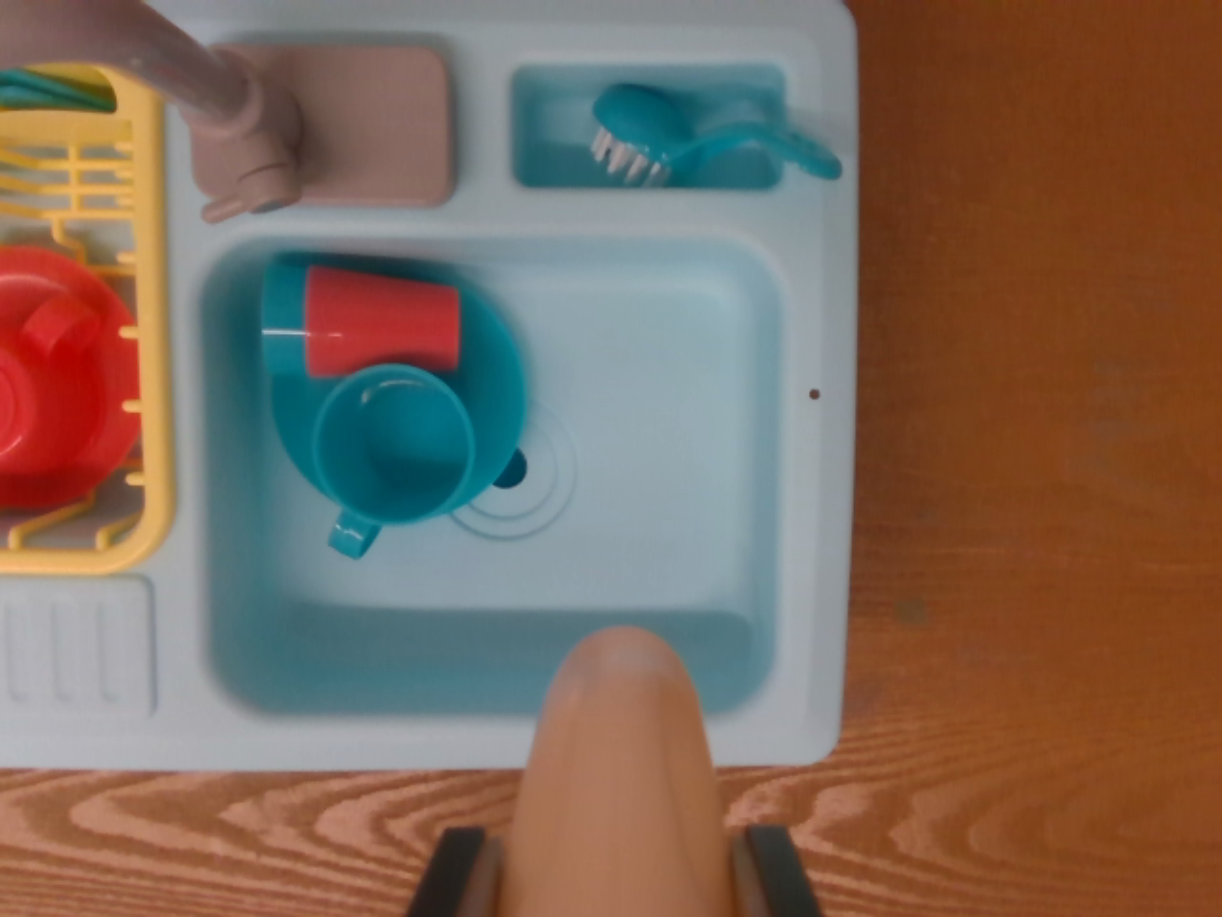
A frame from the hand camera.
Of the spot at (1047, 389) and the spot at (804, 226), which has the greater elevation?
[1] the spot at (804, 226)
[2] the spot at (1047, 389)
[1] the spot at (804, 226)
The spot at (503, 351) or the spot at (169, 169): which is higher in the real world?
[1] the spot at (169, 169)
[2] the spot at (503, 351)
[1] the spot at (169, 169)
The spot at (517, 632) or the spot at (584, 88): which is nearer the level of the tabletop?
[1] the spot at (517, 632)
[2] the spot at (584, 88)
[1] the spot at (517, 632)
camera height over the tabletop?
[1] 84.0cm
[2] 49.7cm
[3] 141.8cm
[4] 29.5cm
[2] 49.7cm
